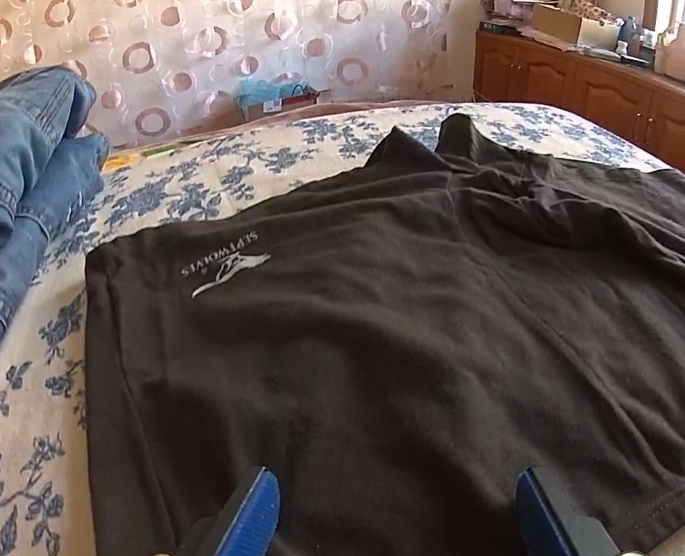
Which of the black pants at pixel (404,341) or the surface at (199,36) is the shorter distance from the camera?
black pants at pixel (404,341)

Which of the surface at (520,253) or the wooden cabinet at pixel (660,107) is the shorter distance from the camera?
surface at (520,253)

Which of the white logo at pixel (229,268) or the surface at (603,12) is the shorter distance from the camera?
white logo at pixel (229,268)

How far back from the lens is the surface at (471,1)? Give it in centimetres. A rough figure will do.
189

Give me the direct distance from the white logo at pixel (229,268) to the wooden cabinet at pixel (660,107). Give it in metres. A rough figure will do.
1.51

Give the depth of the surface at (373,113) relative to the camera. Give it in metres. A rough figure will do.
0.43

